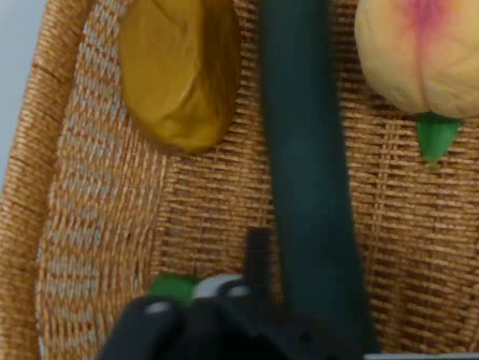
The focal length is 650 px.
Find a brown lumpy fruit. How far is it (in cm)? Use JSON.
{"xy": [183, 62], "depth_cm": 31.2}
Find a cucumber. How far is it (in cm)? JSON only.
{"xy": [307, 159], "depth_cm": 26.0}
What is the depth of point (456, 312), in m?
0.292
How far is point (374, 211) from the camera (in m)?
0.315
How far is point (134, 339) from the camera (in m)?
0.125
